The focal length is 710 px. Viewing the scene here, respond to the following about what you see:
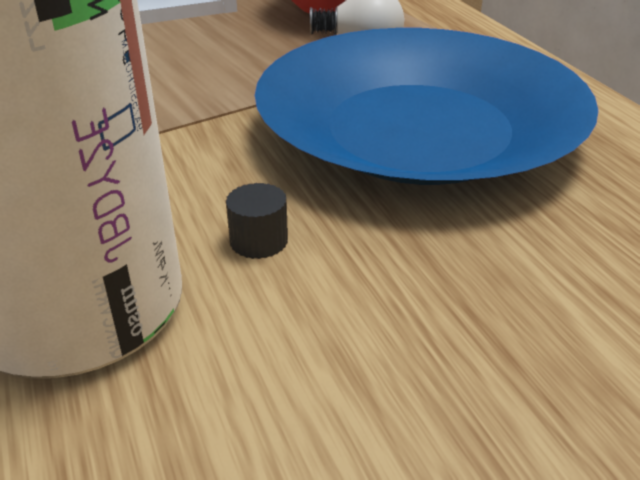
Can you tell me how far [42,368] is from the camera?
0.626 feet

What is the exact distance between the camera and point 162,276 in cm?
20.1

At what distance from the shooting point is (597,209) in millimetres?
263

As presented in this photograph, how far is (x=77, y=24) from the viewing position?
14.7 centimetres

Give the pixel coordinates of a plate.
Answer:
(426, 104)

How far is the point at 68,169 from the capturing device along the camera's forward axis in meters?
0.16

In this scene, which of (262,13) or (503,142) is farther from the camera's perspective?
(262,13)

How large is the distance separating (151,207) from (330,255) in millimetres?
74

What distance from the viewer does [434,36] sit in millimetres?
348

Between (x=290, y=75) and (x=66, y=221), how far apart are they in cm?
17.2

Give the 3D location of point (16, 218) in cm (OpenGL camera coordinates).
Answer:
(-6.9, 0.5, -16.2)

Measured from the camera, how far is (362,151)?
0.948 feet

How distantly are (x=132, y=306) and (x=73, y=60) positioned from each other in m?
0.07

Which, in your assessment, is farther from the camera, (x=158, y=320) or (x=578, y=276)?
(x=578, y=276)

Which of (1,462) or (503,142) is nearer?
(1,462)

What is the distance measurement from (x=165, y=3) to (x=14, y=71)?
292mm

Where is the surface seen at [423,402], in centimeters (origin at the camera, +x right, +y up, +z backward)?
(2.8, -4.4, -19.1)

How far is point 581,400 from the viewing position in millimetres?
192
